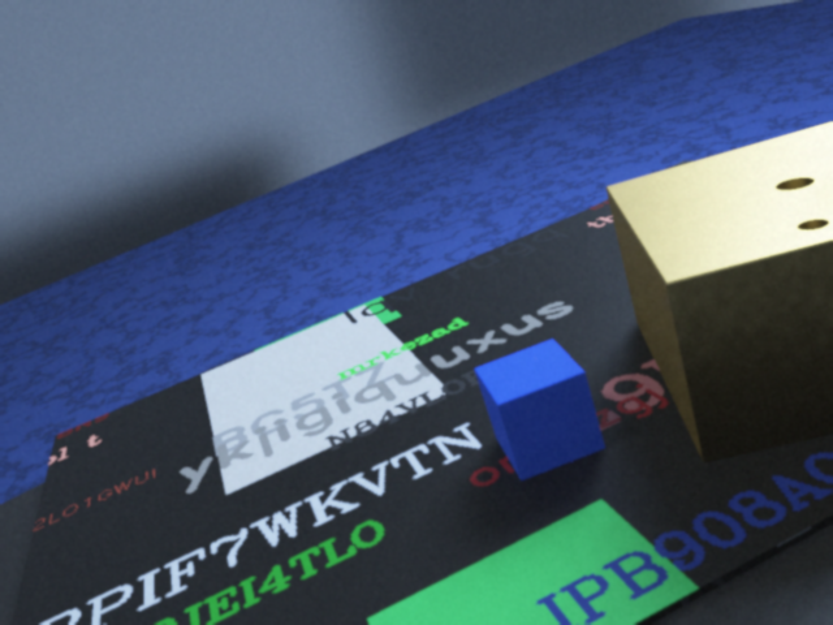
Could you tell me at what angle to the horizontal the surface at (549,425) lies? Approx. 90 degrees
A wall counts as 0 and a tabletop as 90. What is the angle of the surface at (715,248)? Approx. 90 degrees
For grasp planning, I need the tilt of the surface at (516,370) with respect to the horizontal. Approx. 0 degrees
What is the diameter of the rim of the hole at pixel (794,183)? Approx. 12 mm
